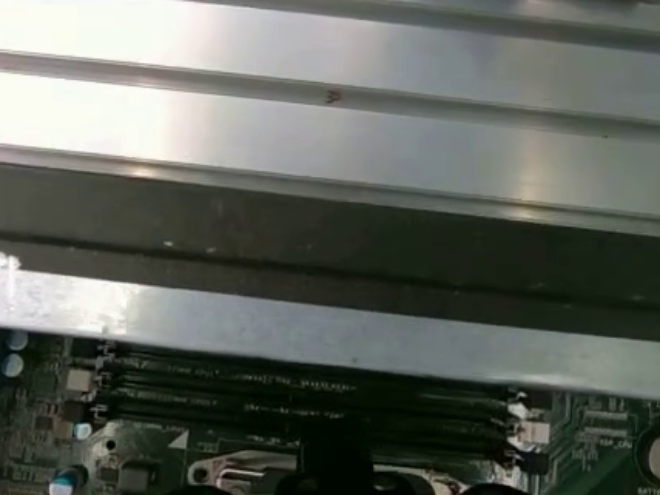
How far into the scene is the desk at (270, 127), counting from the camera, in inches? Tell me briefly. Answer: Along the camera's viewing axis, the desk at (270, 127) is 9.7 inches out.
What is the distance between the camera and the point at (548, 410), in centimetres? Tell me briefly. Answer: The camera is separated from the point at (548, 410) by 20.4 centimetres.
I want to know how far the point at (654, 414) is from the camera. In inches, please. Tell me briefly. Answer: Seen from the camera, the point at (654, 414) lies at a depth of 8.7 inches.
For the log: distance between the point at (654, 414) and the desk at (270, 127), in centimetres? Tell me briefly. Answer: distance from the point at (654, 414) to the desk at (270, 127) is roughly 17.5 centimetres
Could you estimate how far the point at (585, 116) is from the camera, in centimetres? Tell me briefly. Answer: The point at (585, 116) is at a depth of 25.5 centimetres.
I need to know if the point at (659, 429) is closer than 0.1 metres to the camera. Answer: No.
